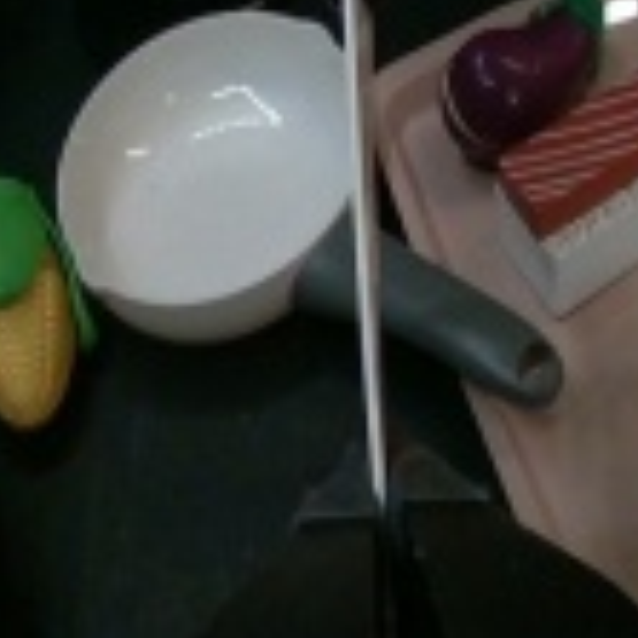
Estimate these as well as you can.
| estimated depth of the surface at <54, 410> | 30.9 cm. |
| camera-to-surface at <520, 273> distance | 31.5 cm. |
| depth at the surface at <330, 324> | 32.0 cm. |
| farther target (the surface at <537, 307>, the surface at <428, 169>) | The surface at <428, 169>. |
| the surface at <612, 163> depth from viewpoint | 29.3 cm. |
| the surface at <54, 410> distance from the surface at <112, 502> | 3.2 cm. |
